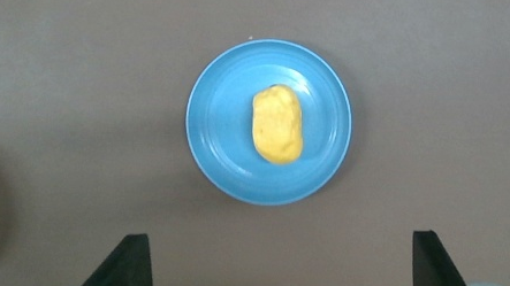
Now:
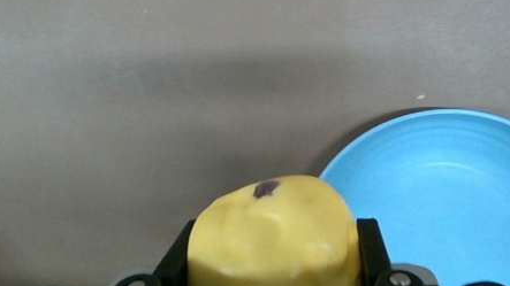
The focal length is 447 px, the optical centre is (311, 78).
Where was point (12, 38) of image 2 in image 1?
[5, 25]
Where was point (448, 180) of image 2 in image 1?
[269, 82]
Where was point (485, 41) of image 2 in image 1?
[283, 4]
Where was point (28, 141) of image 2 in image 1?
[19, 88]
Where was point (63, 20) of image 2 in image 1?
[38, 11]
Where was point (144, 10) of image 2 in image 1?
[88, 2]
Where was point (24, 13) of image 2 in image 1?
[12, 9]
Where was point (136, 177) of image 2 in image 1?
[90, 102]
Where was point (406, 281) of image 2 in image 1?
on the gripper
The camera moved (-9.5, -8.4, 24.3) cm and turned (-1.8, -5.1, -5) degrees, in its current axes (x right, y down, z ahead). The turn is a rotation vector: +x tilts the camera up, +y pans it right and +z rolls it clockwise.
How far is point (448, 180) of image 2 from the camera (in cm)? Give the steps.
In image 1: (269, 82)
Lens distortion: small
Corrected for the turn = (269, 82) rotated by (1.8, 5.1, 5) degrees = (309, 66)
Parallax in x = 309 - 448 = -139 px
Pixels from centre = 309 - 311 = -2 px
Depth = (focal length * move right - pixels from centre * move ahead) / parallax = (447 * (-9.5) - (-2) * 24.3) / (-139) = (-4246.5 - (-48.6)) / (-139) = -4197.9 / (-139) = 30.2 cm
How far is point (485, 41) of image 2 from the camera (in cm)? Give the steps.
In image 1: (283, 4)
Lens distortion: small
Corrected for the turn = (283, 4) rotated by (1.8, 5.1, 5) degrees = (330, -11)
Parallax in x = 330 - 485 = -155 px
Pixels from centre = 330 - 311 = 19 px
Depth = (focal length * move right - pixels from centre * move ahead) / parallax = (447 * (-9.5) - 19 * 24.3) / (-155) = (-4246.5 - 461.7) / (-155) = -4708.2 / (-155) = 30.4 cm
